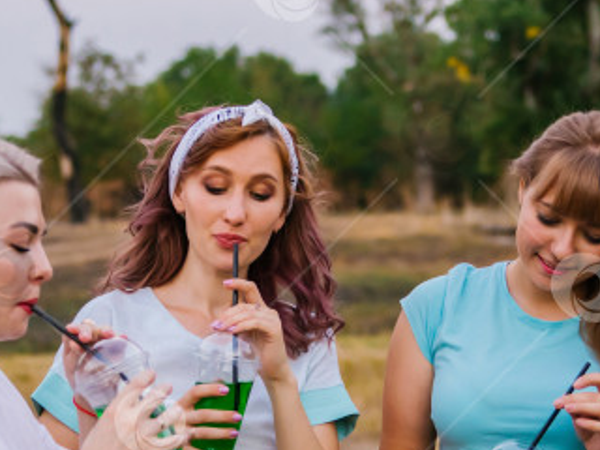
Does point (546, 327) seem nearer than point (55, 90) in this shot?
Yes

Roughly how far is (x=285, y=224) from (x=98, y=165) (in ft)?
61.3

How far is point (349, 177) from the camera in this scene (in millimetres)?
32460

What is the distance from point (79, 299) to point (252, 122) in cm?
1207

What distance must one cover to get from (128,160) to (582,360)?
1928cm

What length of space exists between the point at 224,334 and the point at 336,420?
0.42 meters

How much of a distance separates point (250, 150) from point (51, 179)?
60.1 ft

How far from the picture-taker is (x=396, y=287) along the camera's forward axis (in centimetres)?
1733

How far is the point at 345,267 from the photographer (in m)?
18.6

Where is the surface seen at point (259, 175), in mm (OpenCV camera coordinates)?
(-83, -100, 2593)

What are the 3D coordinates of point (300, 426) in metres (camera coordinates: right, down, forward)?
(0.00, 0.40, 2.48)

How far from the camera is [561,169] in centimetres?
256

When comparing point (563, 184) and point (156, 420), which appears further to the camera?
point (563, 184)

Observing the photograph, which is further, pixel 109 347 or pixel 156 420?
pixel 109 347

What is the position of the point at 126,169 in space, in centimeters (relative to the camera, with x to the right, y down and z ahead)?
(-304, -96, 2216)

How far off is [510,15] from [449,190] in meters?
9.17

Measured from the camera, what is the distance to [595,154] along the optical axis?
2.56 m

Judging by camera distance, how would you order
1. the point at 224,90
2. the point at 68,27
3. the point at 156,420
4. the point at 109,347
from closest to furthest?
the point at 156,420, the point at 109,347, the point at 68,27, the point at 224,90

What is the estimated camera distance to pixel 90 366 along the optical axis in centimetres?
226

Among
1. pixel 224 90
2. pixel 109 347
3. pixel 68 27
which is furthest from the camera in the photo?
pixel 224 90

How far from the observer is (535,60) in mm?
18713

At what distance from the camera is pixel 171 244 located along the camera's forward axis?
9.18 feet

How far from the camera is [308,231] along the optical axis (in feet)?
9.34
